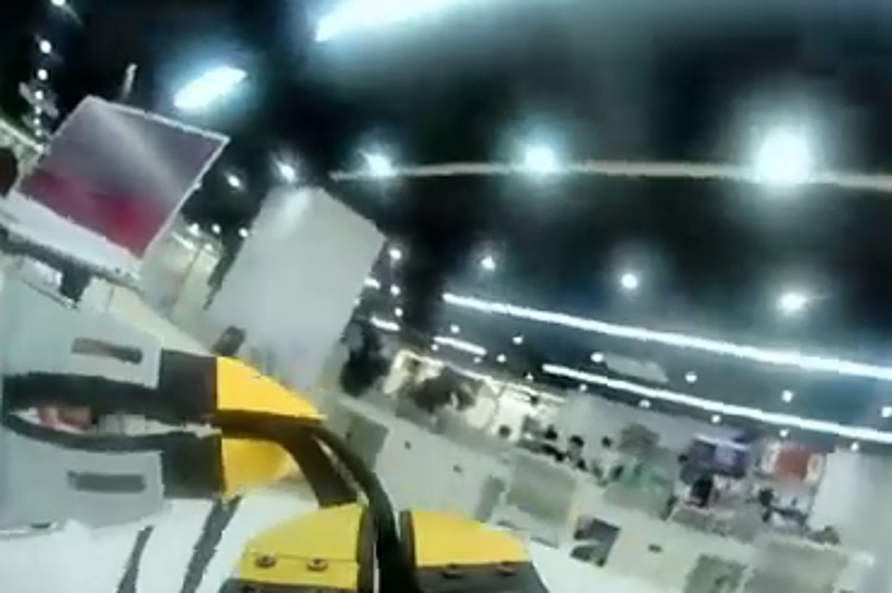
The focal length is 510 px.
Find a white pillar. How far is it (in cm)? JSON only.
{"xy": [297, 273], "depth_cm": 468.6}
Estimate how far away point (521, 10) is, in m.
2.480
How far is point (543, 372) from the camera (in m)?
5.157
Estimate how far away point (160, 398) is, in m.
0.161
